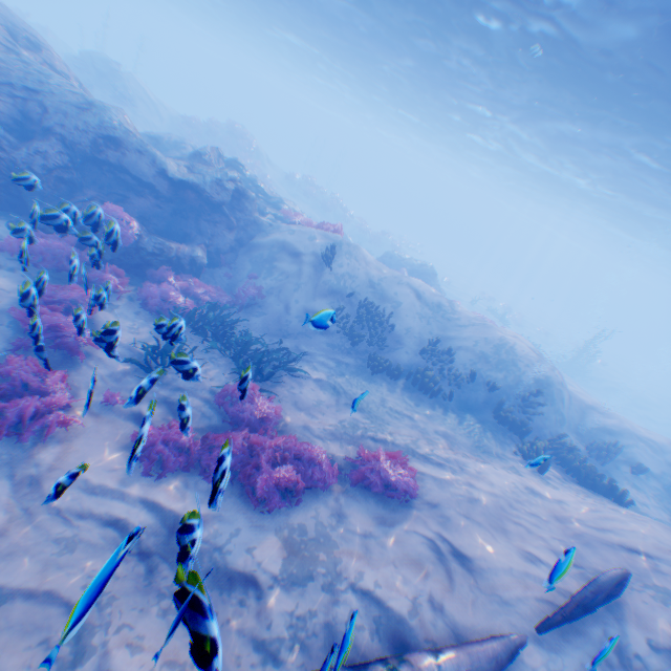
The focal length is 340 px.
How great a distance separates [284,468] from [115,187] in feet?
35.3

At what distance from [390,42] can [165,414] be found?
76.8 ft

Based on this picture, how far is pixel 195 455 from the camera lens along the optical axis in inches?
270

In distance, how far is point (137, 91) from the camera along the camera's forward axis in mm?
25859

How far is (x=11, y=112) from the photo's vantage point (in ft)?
30.9

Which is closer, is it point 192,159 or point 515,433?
point 515,433

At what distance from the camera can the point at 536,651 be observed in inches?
195

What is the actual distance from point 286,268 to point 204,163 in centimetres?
560

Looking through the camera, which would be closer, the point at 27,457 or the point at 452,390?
the point at 27,457

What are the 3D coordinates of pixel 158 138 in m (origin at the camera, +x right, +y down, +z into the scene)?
(-8.37, -9.31, 15.89)

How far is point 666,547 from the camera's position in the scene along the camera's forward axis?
678 centimetres

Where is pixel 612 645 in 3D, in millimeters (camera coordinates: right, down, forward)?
(2614, 2920, 3162)

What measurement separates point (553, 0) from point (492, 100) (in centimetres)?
1084

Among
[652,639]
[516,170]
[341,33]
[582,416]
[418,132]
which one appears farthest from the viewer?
[418,132]

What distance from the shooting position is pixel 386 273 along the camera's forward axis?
15.4 metres

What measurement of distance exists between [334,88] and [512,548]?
5015cm

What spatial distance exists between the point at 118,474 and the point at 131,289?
585 cm

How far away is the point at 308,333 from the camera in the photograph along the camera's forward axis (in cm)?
1290

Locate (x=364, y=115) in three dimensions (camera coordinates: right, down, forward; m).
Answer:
(4.39, -33.45, 51.09)

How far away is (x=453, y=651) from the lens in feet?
15.2

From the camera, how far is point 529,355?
43.5 ft

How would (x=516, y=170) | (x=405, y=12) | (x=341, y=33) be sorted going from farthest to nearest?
(x=516, y=170), (x=341, y=33), (x=405, y=12)

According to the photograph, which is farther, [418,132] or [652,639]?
[418,132]
